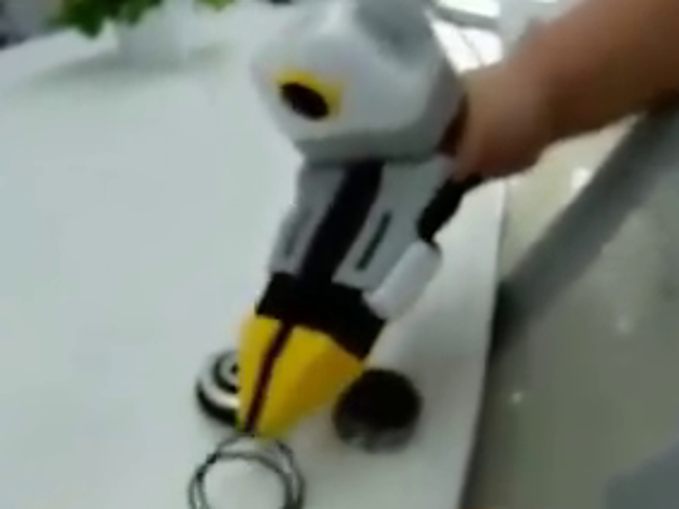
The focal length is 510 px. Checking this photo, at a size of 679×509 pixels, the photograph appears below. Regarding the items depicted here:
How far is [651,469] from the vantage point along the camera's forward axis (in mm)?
208

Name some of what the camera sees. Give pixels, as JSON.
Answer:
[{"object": "rings", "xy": [243, 486]}]

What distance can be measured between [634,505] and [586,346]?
0.346 ft

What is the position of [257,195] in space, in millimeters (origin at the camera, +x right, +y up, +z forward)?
(-69, 51, 431)

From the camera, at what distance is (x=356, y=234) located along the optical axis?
0.231 m

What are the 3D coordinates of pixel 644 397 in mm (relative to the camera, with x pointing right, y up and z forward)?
(169, -70, 234)

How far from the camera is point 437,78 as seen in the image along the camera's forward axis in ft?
0.646

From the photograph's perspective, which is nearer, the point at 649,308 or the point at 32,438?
the point at 32,438

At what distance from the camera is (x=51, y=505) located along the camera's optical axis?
0.176 m

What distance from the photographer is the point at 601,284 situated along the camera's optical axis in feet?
0.979

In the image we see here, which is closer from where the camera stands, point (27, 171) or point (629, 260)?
point (629, 260)

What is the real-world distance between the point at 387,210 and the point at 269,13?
1.498 m

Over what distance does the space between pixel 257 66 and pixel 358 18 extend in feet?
0.155

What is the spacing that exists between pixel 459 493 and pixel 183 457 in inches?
5.17

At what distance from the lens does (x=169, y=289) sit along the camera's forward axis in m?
0.312

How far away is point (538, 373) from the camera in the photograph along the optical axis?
0.310 m

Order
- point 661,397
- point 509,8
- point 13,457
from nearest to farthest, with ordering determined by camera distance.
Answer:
point 13,457, point 661,397, point 509,8

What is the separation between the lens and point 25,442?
0.652 ft
